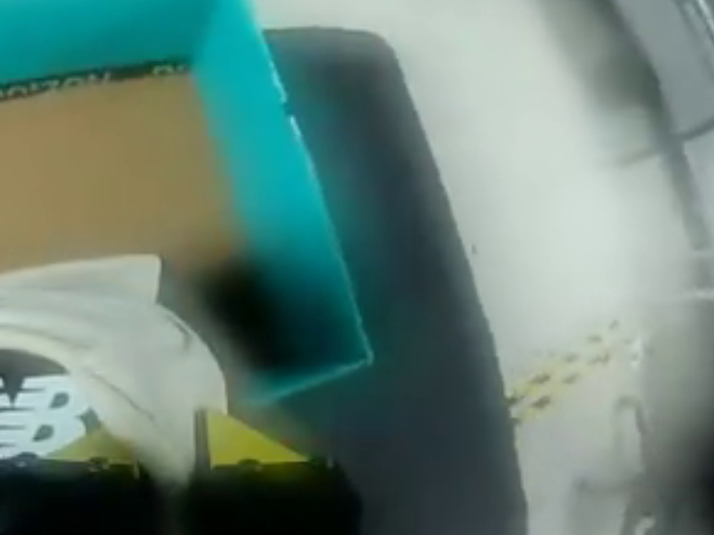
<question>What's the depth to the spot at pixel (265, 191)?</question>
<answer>Roughly 36.1 cm.</answer>
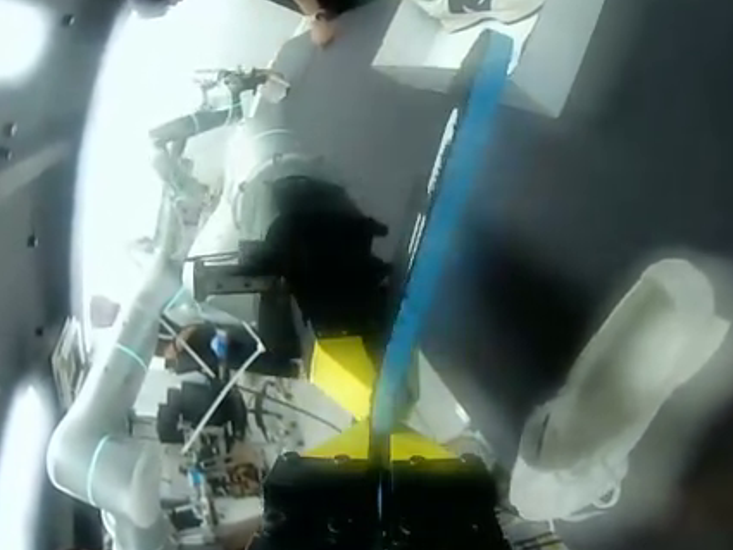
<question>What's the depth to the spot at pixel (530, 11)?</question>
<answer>Roughly 39.0 cm.</answer>
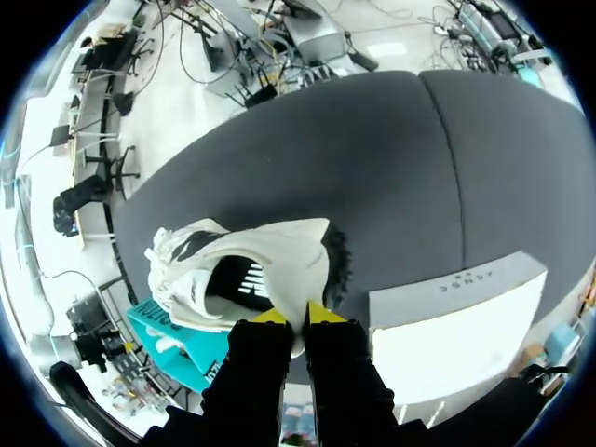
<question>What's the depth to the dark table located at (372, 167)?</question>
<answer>Roughly 28.7 cm.</answer>
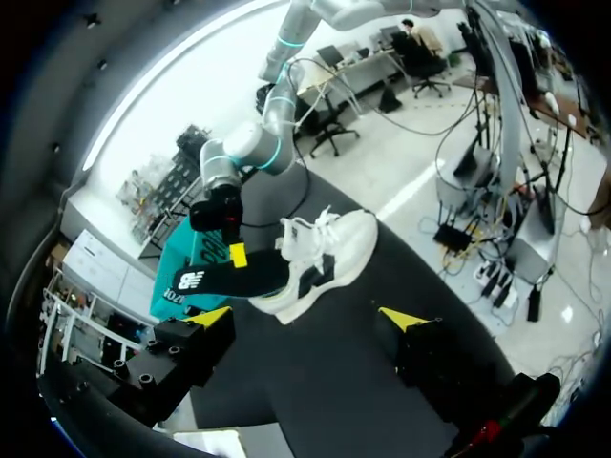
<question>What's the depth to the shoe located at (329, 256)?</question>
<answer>Roughly 35.5 cm.</answer>
